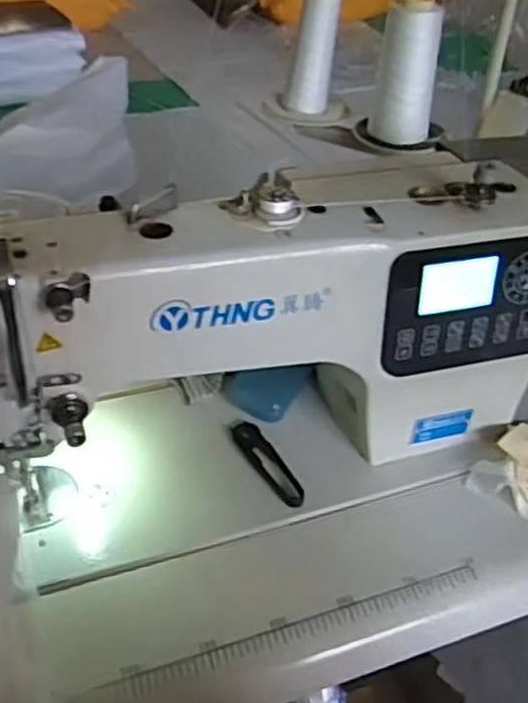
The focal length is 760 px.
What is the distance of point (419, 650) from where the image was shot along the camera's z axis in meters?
0.55

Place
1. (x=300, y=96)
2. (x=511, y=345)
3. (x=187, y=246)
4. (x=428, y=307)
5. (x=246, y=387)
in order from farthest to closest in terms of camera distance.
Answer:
1. (x=300, y=96)
2. (x=246, y=387)
3. (x=511, y=345)
4. (x=428, y=307)
5. (x=187, y=246)

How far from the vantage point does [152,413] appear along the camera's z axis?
69.1 cm

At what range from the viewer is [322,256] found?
50.3 centimetres

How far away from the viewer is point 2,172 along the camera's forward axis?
170.7 centimetres

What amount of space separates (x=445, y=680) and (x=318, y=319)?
2.519 ft

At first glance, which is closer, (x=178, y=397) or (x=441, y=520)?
(x=441, y=520)

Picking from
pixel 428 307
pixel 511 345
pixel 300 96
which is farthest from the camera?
pixel 300 96

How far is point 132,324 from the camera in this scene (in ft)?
1.59

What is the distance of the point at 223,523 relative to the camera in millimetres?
605

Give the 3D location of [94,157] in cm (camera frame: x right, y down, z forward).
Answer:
(-42.8, -49.0, 189.7)

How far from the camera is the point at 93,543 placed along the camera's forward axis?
1.946ft

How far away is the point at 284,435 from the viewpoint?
0.66m

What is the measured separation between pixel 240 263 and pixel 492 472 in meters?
0.30

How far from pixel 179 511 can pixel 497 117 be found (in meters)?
0.59

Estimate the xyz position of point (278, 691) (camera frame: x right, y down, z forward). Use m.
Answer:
(0.010, 0.228, 0.523)

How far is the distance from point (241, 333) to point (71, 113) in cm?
156.1

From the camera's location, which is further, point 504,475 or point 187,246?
point 504,475

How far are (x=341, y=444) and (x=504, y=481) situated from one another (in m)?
0.14

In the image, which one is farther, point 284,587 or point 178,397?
point 178,397

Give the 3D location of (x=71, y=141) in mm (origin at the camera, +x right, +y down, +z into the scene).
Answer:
(-472, -515, 1845)

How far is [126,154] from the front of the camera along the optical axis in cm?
196.9

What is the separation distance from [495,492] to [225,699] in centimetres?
26.9
